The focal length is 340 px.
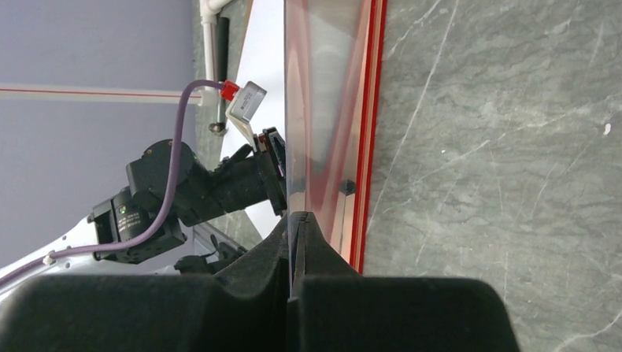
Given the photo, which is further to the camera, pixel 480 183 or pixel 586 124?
pixel 480 183

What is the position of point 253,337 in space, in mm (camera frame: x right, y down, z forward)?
(-9, 25, 53)

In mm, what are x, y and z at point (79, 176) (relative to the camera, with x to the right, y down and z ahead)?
(-533, 0, 782)

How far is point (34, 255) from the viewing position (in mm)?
392

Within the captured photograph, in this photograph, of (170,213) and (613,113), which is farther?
(170,213)

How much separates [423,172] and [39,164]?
0.798m

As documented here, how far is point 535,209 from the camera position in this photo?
28.2 centimetres

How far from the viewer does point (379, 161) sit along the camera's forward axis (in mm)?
412

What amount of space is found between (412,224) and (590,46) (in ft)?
0.727

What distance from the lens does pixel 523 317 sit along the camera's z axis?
297mm

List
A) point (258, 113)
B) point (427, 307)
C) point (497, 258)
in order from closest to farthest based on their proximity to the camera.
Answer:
point (427, 307)
point (497, 258)
point (258, 113)

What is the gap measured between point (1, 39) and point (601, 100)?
3.108 feet

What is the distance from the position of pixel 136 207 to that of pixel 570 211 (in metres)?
0.397

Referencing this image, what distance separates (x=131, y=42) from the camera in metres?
0.804

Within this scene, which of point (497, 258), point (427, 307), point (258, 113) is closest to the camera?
point (427, 307)

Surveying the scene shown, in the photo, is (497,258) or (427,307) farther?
(497,258)

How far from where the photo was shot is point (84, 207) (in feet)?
2.618

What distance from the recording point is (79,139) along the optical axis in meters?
0.770

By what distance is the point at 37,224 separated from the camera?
29.49 inches

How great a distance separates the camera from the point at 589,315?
259mm

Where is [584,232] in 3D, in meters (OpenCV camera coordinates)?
(0.209, 0.043, 0.257)

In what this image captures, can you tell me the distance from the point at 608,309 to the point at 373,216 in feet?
0.764

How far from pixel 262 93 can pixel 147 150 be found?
0.431 feet
